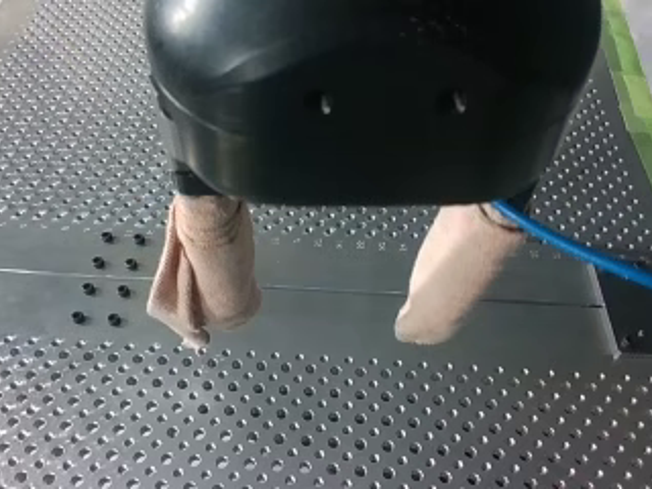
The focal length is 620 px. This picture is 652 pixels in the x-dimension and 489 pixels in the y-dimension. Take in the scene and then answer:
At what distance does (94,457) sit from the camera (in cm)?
43.8

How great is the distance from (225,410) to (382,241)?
21.8 centimetres

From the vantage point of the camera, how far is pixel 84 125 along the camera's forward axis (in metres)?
0.678

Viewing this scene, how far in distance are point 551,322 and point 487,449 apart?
0.134m

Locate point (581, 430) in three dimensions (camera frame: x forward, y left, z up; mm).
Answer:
(469, -191, -140)

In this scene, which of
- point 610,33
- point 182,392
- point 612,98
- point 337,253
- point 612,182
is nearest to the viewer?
point 182,392

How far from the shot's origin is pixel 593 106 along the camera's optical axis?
72.9 centimetres

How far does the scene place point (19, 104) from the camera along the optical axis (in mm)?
696

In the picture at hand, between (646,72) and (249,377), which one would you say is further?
(646,72)

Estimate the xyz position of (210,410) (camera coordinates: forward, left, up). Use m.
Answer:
(0.466, 0.088, -0.127)

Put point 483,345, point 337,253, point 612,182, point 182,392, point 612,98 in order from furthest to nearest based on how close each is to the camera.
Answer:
point 612,98
point 612,182
point 337,253
point 483,345
point 182,392

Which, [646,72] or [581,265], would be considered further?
[646,72]

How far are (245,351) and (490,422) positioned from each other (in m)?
0.198

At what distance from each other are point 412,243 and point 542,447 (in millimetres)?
211

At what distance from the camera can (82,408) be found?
0.462m

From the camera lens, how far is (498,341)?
1.699 ft

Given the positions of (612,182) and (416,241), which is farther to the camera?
(612,182)

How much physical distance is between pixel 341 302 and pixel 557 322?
183 mm

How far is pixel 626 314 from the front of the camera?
0.535 m

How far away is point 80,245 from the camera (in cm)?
56.7

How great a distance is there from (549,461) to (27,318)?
1.404 ft

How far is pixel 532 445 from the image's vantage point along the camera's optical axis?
1.508 ft

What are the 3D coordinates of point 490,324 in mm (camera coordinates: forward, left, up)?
(528, -139, -68)
